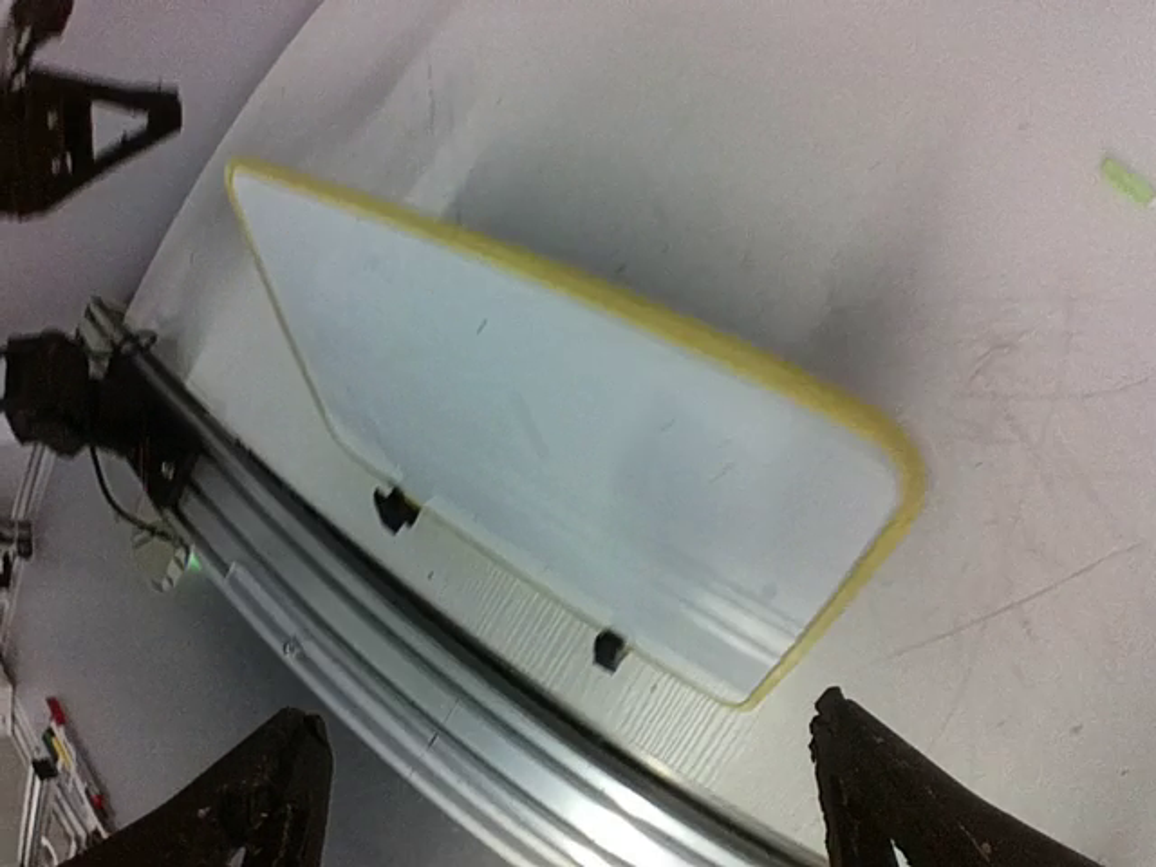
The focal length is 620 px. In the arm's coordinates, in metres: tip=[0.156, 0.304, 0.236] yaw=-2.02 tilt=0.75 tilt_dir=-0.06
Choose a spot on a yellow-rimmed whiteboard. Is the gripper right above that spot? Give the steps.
Yellow-rimmed whiteboard: at (692, 492)
Spot straight below the gripper: (701, 638)
Gap right in the image ≈ 0.007 m
Gap up in the image ≈ 0.052 m
Image right, in the arm's axes = (cos(yaw), sin(yaw)) = (cos(-2.02), sin(-2.02)) = (-0.434, -0.901)
Image up, in the arm's axes = (-sin(yaw), cos(yaw)) = (0.901, -0.434)
Move = gap right × image right + gap up × image up = 0.007 × (-0.434, -0.901) + 0.052 × (0.901, -0.434) = (0.044, -0.029) m
Goal = tip + move = (0.156, 0.304) + (0.044, -0.029) = (0.200, 0.275) m
Distance to move = √(0.044² + (-0.029)²) = 0.053 m
Lined up (within 0.02 m)? 0.053 ≥ 0.02, so no
